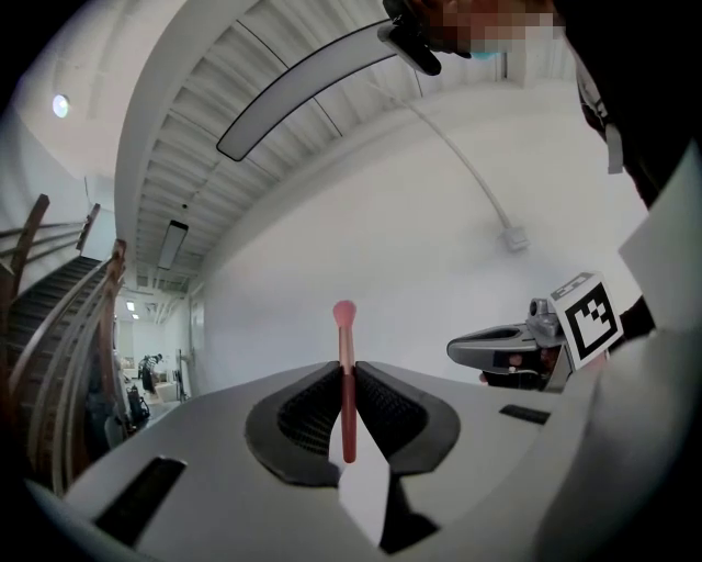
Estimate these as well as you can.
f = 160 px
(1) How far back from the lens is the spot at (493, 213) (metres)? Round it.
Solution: 0.52 m
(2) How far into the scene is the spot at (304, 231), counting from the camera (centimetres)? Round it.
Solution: 103 cm
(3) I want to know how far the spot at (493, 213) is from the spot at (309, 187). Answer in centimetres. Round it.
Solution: 112 cm
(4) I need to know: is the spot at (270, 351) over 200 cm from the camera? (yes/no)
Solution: No
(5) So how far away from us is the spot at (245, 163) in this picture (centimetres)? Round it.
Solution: 108 cm
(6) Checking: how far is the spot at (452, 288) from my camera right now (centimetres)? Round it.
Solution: 58 cm
